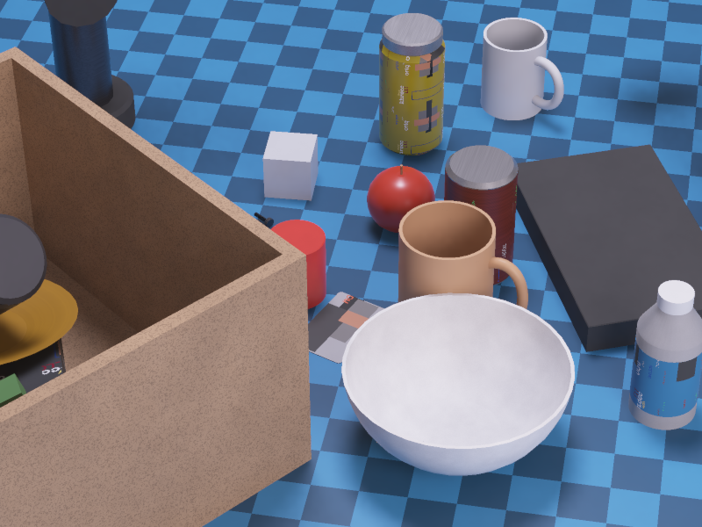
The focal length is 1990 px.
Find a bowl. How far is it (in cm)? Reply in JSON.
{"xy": [457, 381], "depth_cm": 174.2}
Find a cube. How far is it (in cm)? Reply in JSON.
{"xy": [290, 165], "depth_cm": 194.0}
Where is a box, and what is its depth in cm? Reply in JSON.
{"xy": [609, 237], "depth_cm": 186.6}
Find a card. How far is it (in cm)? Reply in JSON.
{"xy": [338, 325], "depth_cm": 181.5}
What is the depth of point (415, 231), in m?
1.781
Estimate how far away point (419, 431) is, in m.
1.702
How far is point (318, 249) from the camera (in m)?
1.799
